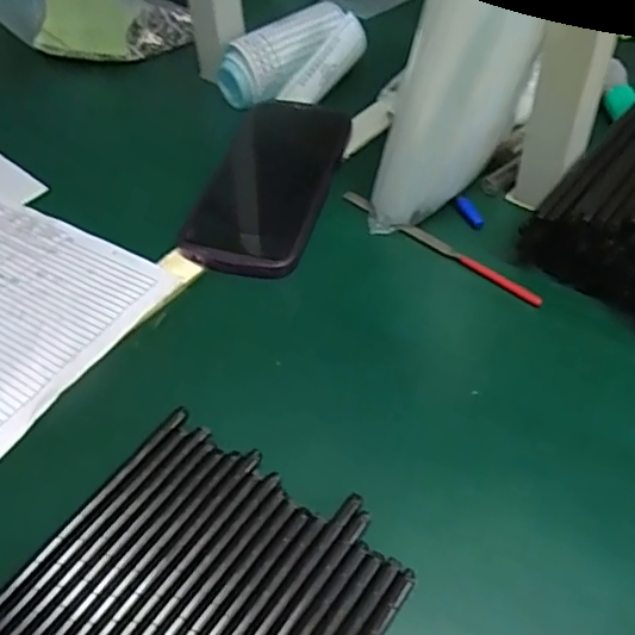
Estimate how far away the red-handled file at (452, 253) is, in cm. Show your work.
Opposite edges: (344, 193), (542, 305)
Actual size parallel to the image plane ≈ 14.7 cm
Size in pixels = √((542 - 344)² + (305 - 193)²) = 227 px
Focal length ≈ 680 px
Distance = focal length · actual size / size in pixels = 680 · 14.7 / 227 = 44.0 cm
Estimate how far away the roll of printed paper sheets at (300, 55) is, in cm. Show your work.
Opposite edges: (221, 93), (364, 31)
Actual size parallel to the image plane ≈ 12.6 cm
Size in pixels = √((364 - 221)² + (93 - 31)²) = 156 px
Distance = focal length · actual size / size in pixels = 680 · 12.6 / 156 = 54.9 cm
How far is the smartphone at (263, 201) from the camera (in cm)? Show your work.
Opposite edges: (303, 104), (227, 274)
Actual size parallel to the image plane ≈ 12.9 cm
Size in pixels = √((303 - 227)² + (274 - 104)²) = 186 px
Distance = focal length · actual size / size in pixels = 680 · 12.9 / 186 = 47.2 cm
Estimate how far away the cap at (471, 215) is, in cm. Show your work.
Opposite edges: (456, 197), (481, 228)
Actual size parallel to the image plane ≈ 2.7 cm
Size in pixels = √((481 - 456)² + (228 - 197)²) = 40 px
Distance = focal length · actual size / size in pixels = 680 · 2.7 / 40 = 45.9 cm
